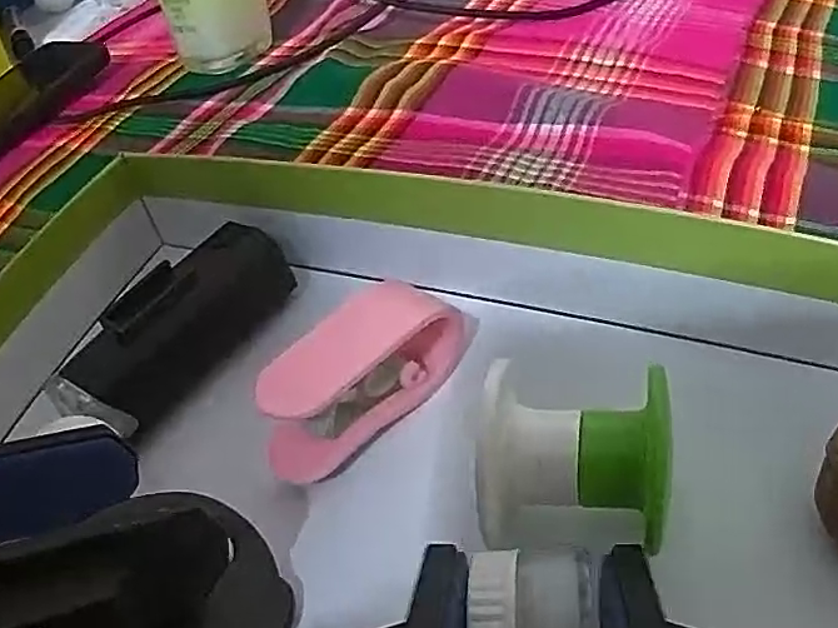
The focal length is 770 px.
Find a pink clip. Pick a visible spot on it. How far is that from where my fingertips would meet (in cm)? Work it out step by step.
Where the fingertips would meet: at (533, 589), depth ≈ 12.9 cm
Pink clip: at (389, 347), depth ≈ 14.9 cm
Forward = object depth - fingertip depth = 14.9 - 12.9 = 2.0 cm
Right of the fingertips ≈ -2.8 cm
Down from the fingertips ≈ -4.2 cm
Distance = √(forward² + right² + down²) = √(2.0² + (-2.8)² + (-4.2)²) = 5.4 cm
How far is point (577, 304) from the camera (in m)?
0.173
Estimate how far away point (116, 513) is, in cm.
10.8
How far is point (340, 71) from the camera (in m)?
0.282
